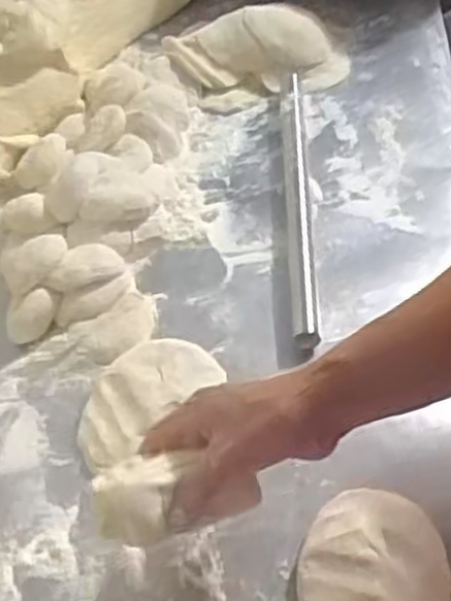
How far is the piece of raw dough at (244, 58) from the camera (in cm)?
85.7
